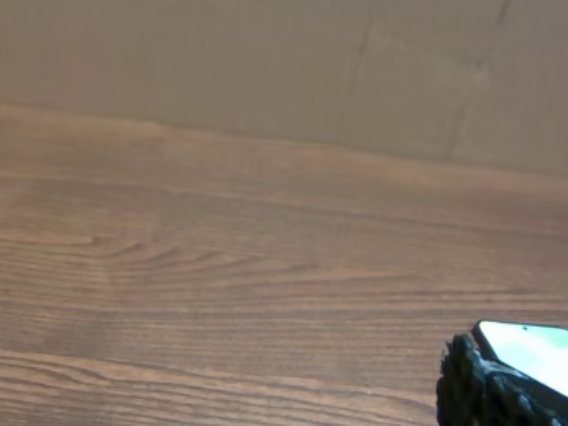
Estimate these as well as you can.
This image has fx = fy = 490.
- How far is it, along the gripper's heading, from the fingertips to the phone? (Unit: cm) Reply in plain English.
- The gripper's remaining advance to be level with the phone is 18.6 centimetres.
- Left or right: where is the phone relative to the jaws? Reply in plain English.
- With respect to the fingers, the phone is located on the right.
